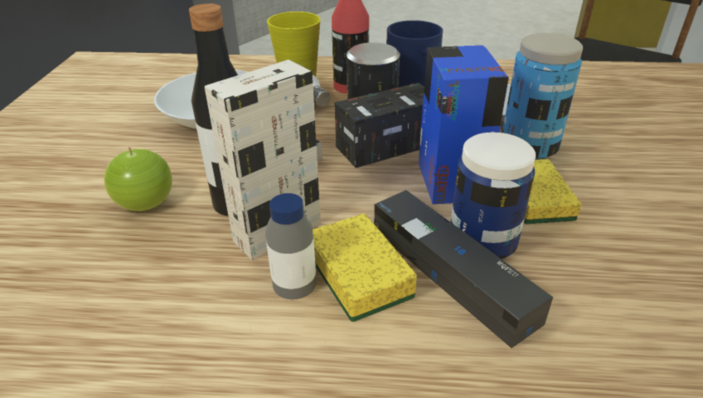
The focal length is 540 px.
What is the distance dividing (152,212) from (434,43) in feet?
1.533

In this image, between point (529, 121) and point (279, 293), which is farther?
point (529, 121)

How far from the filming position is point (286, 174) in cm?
54.3

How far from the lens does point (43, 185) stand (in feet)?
2.243

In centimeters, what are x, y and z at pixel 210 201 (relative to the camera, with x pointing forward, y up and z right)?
(65.2, -0.4, -17.1)

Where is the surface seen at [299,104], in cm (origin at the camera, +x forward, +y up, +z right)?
(51.2, 9.0, -4.9)

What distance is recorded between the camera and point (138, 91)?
2.959 feet

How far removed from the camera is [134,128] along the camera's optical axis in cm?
79.9

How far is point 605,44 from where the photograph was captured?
2.313 m

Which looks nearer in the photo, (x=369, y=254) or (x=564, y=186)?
(x=369, y=254)

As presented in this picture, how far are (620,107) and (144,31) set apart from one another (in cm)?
148.7

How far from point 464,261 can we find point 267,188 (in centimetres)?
20.5

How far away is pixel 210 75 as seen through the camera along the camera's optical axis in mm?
536

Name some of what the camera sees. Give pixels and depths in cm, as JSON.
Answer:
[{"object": "box", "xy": [457, 111], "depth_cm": 57.0}, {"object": "cup", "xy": [296, 39], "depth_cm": 84.4}, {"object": "bottle", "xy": [290, 248], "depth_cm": 48.4}]

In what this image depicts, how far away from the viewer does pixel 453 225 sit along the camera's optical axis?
1.806 feet

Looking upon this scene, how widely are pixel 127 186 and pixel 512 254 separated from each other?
42.7 centimetres

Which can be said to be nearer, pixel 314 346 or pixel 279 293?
pixel 314 346

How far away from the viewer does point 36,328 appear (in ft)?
1.631
